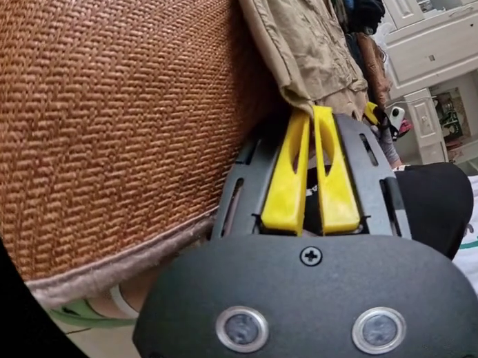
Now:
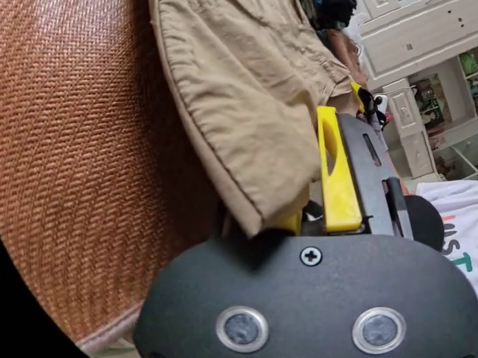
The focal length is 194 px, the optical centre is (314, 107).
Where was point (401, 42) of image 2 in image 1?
[424, 53]
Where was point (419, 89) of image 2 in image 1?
[440, 101]
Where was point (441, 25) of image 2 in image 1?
[463, 37]
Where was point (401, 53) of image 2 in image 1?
[424, 63]
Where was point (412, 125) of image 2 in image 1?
[431, 135]
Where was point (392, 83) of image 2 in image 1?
[414, 93]
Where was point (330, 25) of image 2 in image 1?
[360, 29]
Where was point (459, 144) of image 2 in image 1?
[477, 160]
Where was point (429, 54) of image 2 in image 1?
[451, 66]
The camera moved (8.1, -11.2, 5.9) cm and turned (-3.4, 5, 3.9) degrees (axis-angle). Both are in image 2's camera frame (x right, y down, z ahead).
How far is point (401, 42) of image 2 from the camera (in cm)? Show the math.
Same point in image 1: (424, 53)
Lens distortion: too large to triangulate
Depth by eye ~ 240.4 cm
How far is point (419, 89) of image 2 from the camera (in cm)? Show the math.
Same point in image 1: (440, 101)
Lens distortion: too large to triangulate
Depth by eye ~ 328.6 cm
